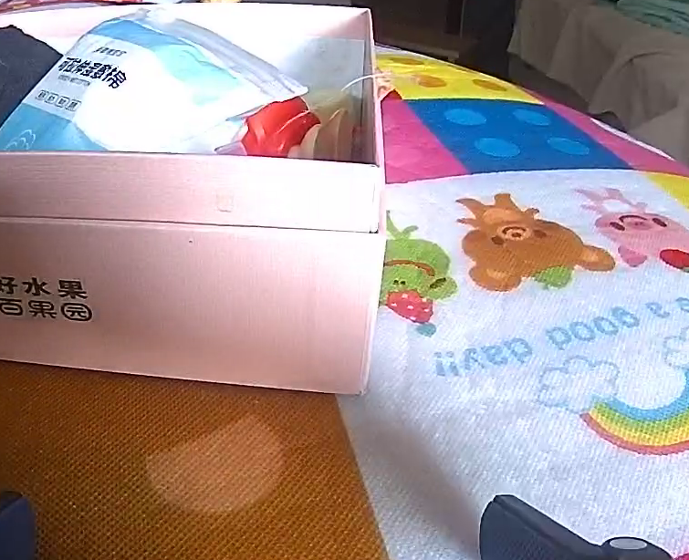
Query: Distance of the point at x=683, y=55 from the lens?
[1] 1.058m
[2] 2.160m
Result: [1] 1.058m
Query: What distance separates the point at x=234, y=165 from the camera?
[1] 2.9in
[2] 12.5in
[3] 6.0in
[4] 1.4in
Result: [3] 6.0in
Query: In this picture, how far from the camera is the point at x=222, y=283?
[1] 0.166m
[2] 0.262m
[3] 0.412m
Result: [1] 0.166m
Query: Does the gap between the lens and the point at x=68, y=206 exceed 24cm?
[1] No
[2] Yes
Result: [1] No
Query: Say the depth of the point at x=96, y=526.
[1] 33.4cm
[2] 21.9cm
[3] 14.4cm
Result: [3] 14.4cm
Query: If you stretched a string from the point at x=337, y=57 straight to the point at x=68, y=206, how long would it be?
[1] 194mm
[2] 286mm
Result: [1] 194mm
